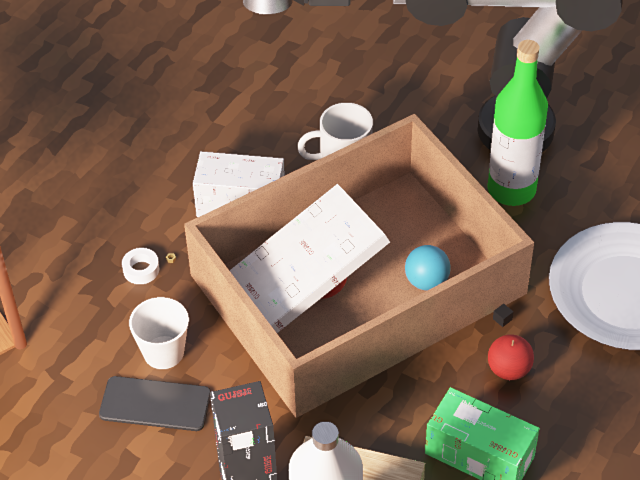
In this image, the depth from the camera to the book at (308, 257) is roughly 2.3m.
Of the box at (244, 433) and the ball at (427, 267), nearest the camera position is the box.
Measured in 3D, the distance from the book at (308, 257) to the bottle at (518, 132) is 0.4m.
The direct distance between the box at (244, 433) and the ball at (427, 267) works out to 0.5m.
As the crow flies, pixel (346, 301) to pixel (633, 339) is 0.4m.
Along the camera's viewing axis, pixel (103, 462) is 2.2m out.
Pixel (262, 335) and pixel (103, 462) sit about 0.3m from each other.
